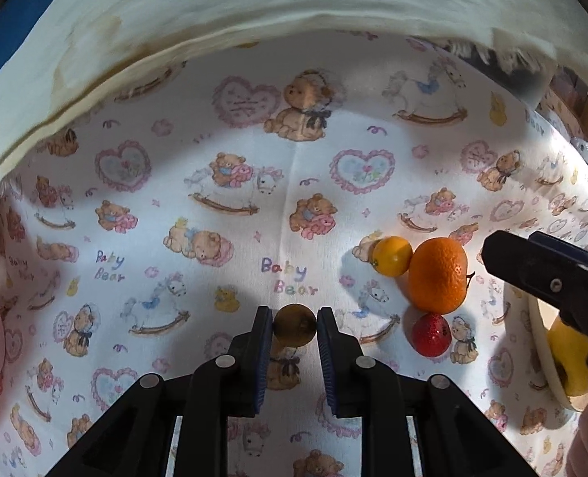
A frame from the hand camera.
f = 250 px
| the small yellow-orange citrus located at (x=392, y=256) depth estimate | 0.155 m |
| depth to the red strawberry-like fruit located at (x=431, y=335) | 0.120 m |
| spatial distance the red strawberry-like fruit located at (x=431, y=335) to the small yellow-orange citrus located at (x=392, y=256) | 0.057 m |
| farther from lens, the spot at (x=79, y=198) or the spot at (x=397, y=378) | The spot at (x=79, y=198) |
| the small brown round fruit located at (x=295, y=326) camera range | 0.105 m |
